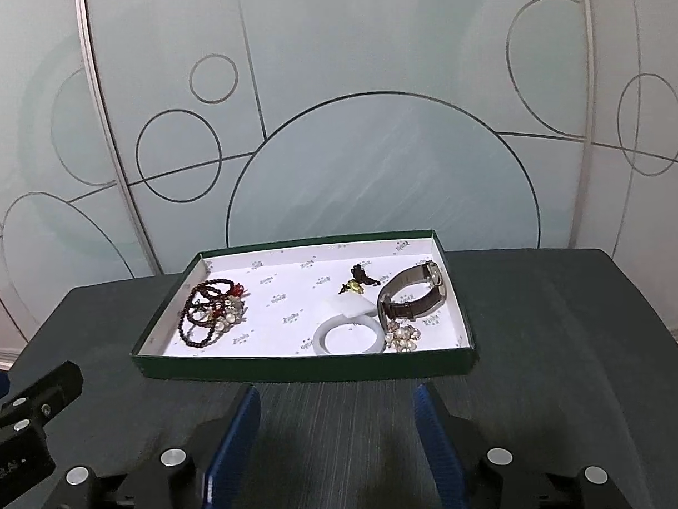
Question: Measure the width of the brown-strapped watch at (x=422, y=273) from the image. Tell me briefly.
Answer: Edge to edge, the brown-strapped watch at (x=422, y=273) spans 7.5cm.

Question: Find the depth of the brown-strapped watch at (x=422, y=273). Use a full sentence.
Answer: The camera's distance to the brown-strapped watch at (x=422, y=273) comes out to 38.7cm.

